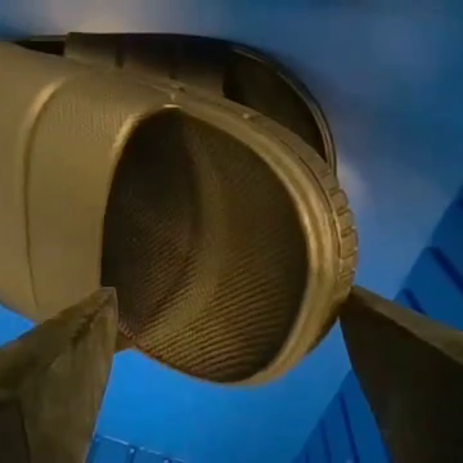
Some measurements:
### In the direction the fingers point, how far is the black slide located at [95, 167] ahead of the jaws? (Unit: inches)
1.2 inches more.

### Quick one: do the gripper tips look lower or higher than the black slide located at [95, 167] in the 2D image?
In the 2D image, the gripper tips appear lower than the black slide located at [95, 167].

